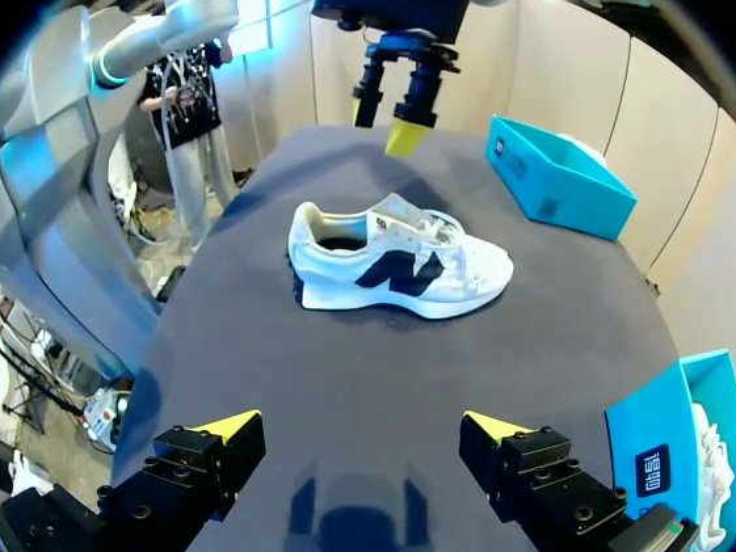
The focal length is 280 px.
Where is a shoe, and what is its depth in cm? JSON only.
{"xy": [407, 256], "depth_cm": 29.0}
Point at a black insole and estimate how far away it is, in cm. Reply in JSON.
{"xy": [343, 241], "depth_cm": 34.4}
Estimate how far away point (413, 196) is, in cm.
51.1
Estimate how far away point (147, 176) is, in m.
1.97
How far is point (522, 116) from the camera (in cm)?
133.6
